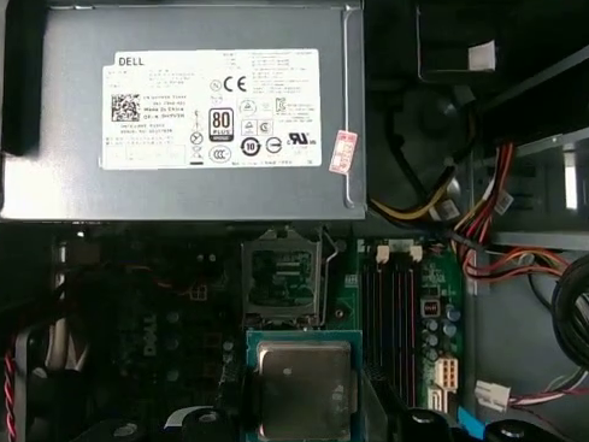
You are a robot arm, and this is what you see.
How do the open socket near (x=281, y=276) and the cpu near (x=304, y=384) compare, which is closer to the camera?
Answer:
cpu
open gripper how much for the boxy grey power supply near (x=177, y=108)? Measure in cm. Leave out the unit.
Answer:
7.9
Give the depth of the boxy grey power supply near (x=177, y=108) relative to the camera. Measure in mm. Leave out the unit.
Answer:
169
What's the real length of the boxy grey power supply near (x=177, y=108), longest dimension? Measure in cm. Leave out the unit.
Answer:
11.5
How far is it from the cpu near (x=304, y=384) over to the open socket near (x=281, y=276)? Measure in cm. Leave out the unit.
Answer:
15.5
